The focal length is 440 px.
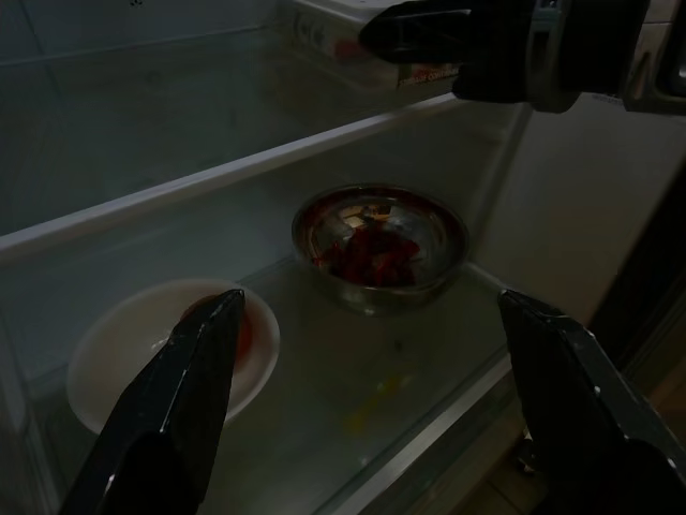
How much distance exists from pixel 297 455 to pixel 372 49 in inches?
12.92

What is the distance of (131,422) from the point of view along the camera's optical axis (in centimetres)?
6.5

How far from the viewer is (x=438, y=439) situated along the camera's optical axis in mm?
384

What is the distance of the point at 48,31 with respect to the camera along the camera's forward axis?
14.82 inches

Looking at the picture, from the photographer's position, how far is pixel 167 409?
67 millimetres

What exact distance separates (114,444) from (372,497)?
0.32 m

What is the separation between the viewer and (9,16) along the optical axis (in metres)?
0.36

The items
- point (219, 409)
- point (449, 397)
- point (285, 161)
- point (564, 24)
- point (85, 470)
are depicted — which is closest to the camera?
point (85, 470)

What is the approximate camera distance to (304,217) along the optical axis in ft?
1.54

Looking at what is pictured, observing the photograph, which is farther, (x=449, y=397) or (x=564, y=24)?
(x=449, y=397)

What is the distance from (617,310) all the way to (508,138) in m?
0.21

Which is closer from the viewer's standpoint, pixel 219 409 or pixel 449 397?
pixel 219 409

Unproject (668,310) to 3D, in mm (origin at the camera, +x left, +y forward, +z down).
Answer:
(-299, 406, 51)

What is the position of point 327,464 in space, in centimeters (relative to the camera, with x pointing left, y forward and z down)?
(1.8, 38.0, 18.1)

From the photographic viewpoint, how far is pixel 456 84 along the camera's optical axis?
0.23 metres

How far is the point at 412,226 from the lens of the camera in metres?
0.49

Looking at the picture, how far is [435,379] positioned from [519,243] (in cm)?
17.3

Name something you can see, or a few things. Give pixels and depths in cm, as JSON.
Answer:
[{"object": "bowl", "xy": [381, 240], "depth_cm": 49.1}]
